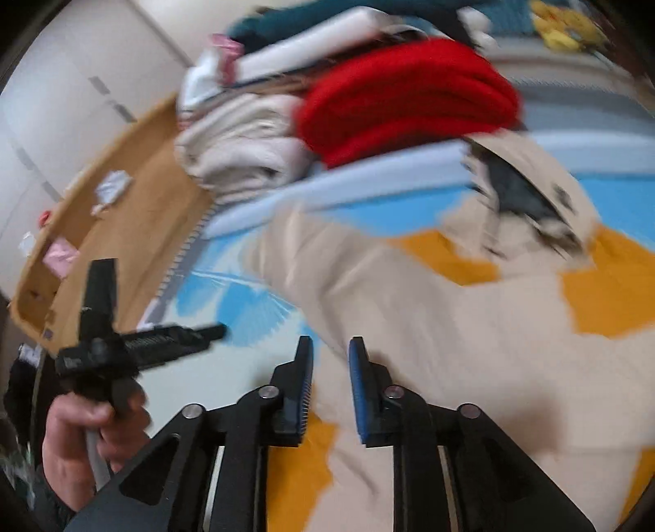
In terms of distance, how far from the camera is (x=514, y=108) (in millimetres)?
321

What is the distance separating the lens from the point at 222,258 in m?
0.717

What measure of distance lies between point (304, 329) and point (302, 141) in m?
0.532

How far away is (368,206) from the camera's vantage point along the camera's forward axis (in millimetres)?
511

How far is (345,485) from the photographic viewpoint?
20.3 cm

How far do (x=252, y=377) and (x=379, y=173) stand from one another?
1.584 ft

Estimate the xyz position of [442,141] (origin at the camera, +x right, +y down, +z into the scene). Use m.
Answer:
(0.262, -0.314, 0.478)

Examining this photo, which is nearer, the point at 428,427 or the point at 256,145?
the point at 428,427

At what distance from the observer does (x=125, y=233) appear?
2.482 ft

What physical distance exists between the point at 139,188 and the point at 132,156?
15.5 centimetres

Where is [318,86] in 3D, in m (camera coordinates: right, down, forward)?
(-0.024, -0.481, 0.504)

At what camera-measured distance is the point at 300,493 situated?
22.7 centimetres

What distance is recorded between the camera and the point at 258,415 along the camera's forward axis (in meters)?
0.069

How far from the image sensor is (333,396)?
0.899 feet

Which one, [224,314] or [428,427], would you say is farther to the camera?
[224,314]

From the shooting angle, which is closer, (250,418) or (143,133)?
(250,418)

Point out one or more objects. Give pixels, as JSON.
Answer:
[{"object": "jacket", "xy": [450, 327]}]

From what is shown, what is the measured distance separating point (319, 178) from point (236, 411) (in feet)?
2.095
